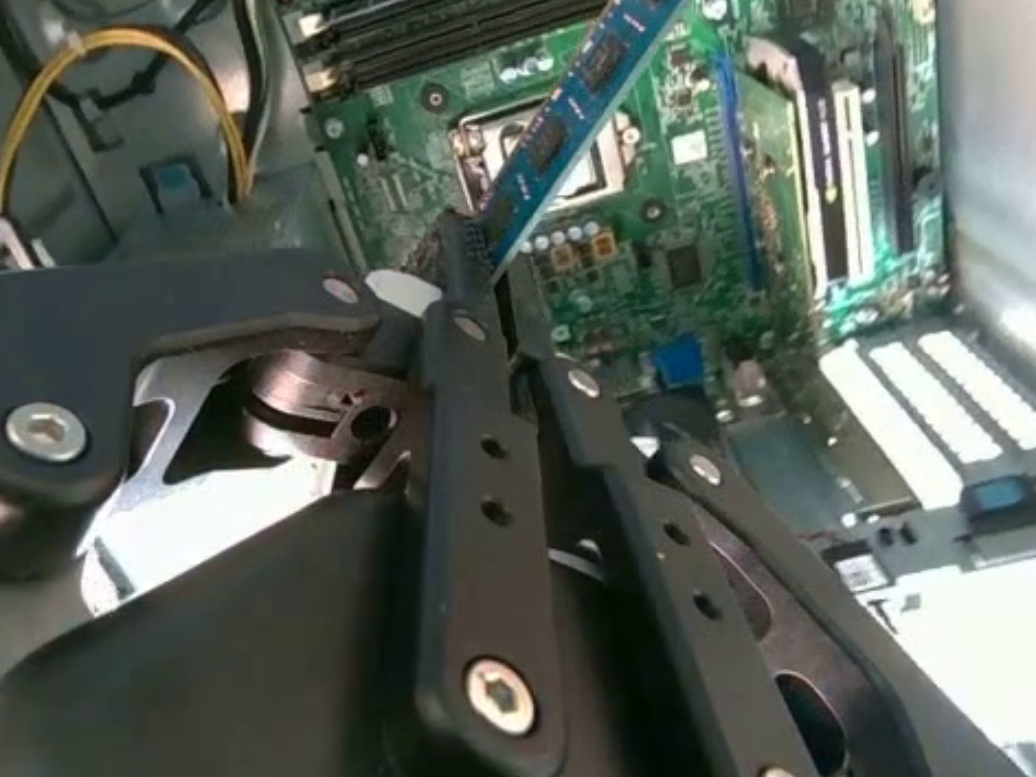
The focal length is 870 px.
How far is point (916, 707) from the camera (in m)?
0.089
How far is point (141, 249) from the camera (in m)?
0.352
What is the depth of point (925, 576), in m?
0.272
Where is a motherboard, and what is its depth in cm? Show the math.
Location: (745, 224)
Edges: (310, 114), (936, 114)
Size in the image = 936 - 310 = 626 px
Physical size ≈ 25.5 cm
Depth = focal length · physical size / size in the image = 870 · 25.5 / 626 = 35.4 cm
